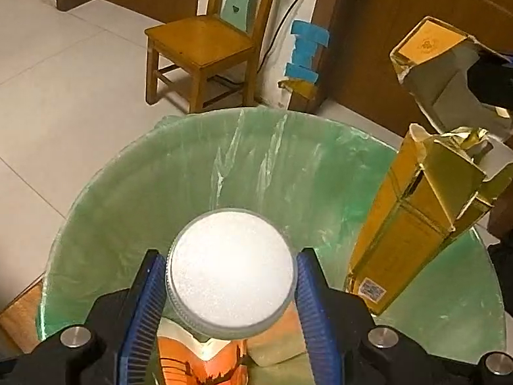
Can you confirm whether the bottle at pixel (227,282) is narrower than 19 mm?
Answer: no
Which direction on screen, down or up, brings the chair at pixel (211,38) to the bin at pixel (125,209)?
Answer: down
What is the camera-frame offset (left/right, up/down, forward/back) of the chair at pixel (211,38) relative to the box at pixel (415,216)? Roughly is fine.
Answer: left by 114 mm, up by 375 mm, forward by 1058 mm
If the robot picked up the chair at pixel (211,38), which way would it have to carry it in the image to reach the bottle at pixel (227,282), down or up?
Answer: down
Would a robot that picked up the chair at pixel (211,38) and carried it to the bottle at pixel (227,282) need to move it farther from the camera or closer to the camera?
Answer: closer
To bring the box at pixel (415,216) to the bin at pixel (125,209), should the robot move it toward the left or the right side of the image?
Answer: left
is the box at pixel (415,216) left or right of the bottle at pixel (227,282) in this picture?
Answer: right
